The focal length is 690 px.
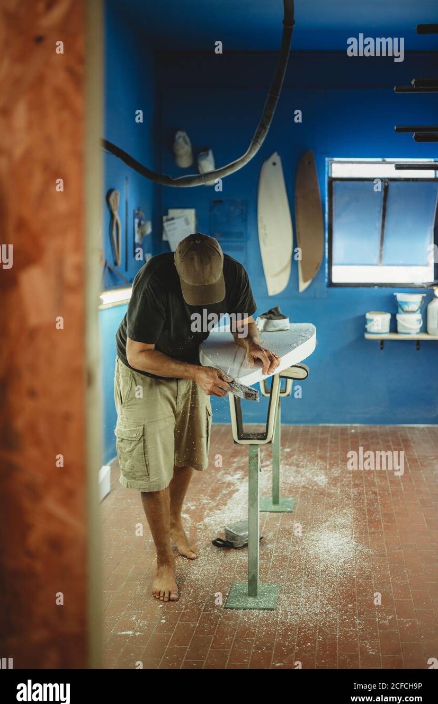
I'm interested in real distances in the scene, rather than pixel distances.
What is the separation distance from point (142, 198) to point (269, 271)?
128 centimetres

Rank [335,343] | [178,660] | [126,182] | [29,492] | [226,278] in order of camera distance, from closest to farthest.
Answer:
[29,492]
[178,660]
[226,278]
[126,182]
[335,343]

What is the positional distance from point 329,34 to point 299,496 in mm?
3640

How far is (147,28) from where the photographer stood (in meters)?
5.41

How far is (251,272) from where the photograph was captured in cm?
609

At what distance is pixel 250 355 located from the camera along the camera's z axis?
9.52 feet

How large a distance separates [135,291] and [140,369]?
1.07 ft

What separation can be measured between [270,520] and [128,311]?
5.61 feet

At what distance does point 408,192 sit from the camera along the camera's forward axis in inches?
234

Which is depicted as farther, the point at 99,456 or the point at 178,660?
the point at 178,660

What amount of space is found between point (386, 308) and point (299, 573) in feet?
10.9

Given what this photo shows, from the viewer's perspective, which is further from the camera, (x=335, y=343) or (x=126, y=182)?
(x=335, y=343)

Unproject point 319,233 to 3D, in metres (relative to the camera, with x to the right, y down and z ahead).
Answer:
(0.87, -1.03, 5.97)

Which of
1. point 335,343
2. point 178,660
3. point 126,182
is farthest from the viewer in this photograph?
point 335,343

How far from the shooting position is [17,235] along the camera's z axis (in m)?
0.93

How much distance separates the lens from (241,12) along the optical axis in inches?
199

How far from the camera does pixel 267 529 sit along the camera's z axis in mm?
3832

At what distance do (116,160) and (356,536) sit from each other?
2.97 metres

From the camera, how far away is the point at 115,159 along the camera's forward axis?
4.77m

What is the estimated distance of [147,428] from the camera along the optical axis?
290cm

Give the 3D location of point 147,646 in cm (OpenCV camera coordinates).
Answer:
(-27, 112, 263)

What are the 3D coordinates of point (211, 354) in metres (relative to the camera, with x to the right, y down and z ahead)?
(-0.03, 0.01, 2.94)

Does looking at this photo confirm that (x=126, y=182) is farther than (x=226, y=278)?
Yes
